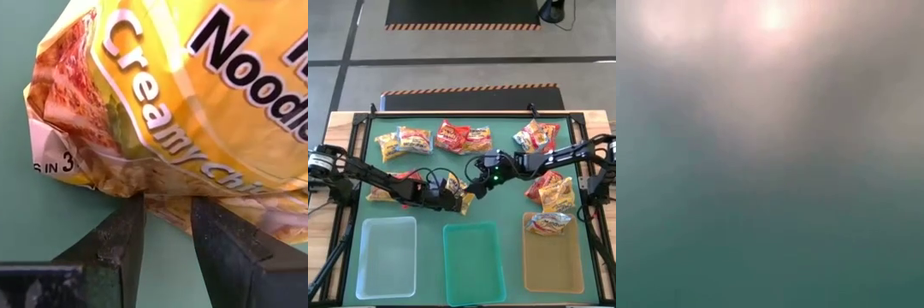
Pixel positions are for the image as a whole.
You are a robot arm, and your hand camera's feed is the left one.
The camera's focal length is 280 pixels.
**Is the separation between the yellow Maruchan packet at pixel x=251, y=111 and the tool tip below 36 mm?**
No

